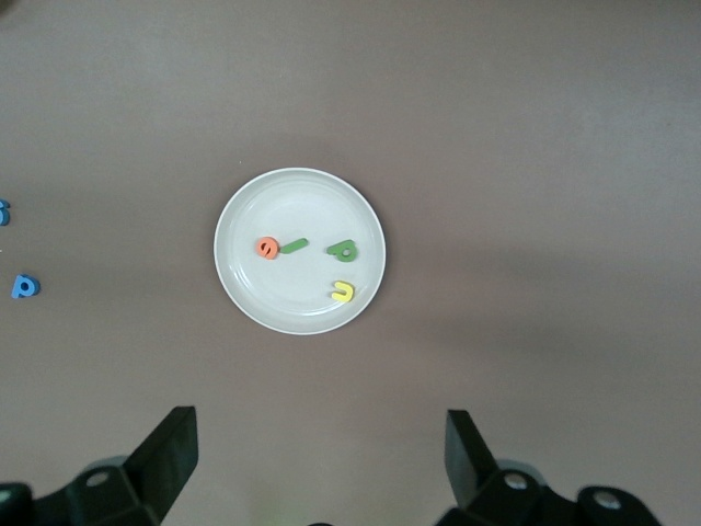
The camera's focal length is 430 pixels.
Prompt: Distance of the beige plate seen at <274, 208> relative to pixel <24, 377> (centimeters)? Roughly is fine.
Response: 43

Prompt: Distance of pixel <240, 232> relative to pixel <275, 426> (centimeters)? Roughly is fine.
Response: 27

Prompt: Distance of pixel <440, 217> relative to pixel <323, 143> (centimeters)? Roughly is fine.
Response: 16

Prompt: Distance of pixel <377, 339> relative to pixel <474, 247> (centimeters)? Roughly is fine.
Response: 17

Prompt: From the camera, how far is pixel <240, 232> (centimeters)? Roughly is fine.
Response: 50

Prompt: How far from the camera would you say the beige plate seen at <274, 208> is (centimeters)? Roughly is fine.
Response: 50

Prompt: Quick one: pixel <440, 217> or pixel <24, 377>, which is farther out from the camera?
Response: pixel <24, 377>

Prompt: Compare the depth of pixel <275, 426> and pixel <323, 143>. Which is farther?
Response: pixel <275, 426>

